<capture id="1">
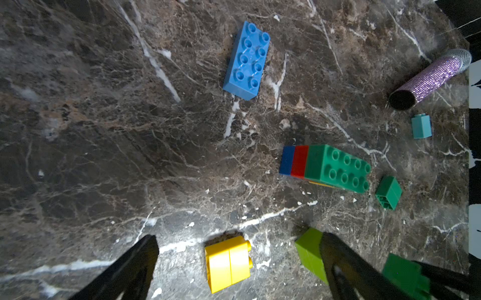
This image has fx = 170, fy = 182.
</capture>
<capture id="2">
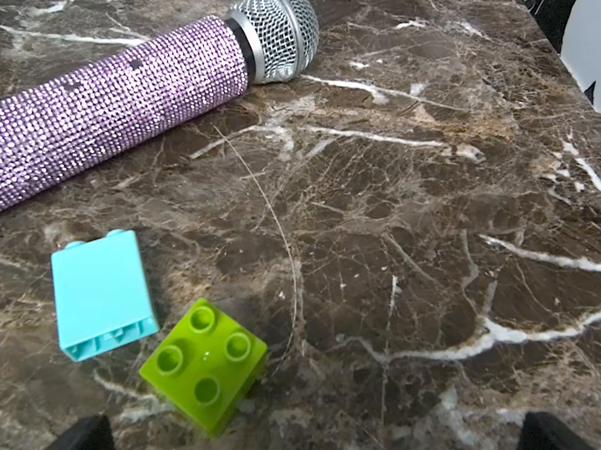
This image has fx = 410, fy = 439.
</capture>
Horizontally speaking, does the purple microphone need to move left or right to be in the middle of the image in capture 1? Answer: Left
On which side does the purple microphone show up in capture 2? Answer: Left
